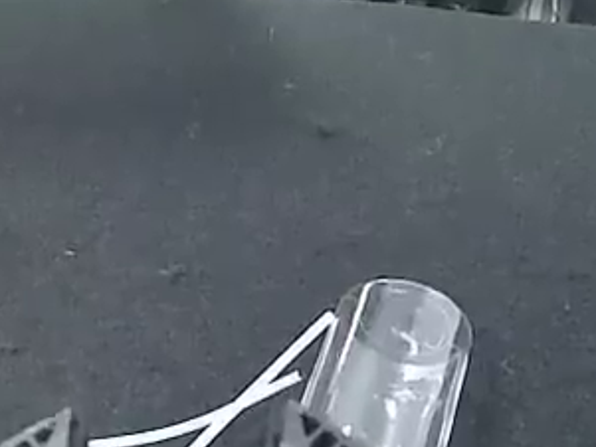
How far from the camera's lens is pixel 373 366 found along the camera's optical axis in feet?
0.916

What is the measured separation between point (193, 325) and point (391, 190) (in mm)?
101

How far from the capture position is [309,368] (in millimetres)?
309

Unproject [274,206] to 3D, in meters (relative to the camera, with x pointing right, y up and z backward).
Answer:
(-0.010, 0.007, -0.363)

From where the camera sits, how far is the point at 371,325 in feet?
0.951

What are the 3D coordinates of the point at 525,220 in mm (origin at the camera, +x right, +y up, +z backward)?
(85, 1, -359)

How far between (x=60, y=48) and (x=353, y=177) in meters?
0.166

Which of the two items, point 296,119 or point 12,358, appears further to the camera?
point 296,119

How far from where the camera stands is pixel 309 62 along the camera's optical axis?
0.427 metres

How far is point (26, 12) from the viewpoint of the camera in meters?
0.457

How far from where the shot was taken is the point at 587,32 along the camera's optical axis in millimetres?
440

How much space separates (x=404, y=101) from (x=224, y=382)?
0.537 ft

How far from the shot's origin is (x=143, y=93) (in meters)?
0.412

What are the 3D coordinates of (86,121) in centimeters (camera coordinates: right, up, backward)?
(-9.5, 4.6, -39.9)

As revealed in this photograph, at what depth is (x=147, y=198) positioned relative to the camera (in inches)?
14.39

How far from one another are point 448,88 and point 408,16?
5.5 centimetres

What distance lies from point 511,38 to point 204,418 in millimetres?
243

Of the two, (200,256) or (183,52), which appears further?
(183,52)

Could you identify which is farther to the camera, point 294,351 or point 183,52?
point 183,52

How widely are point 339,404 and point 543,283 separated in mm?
106

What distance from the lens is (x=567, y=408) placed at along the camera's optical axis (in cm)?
30.2
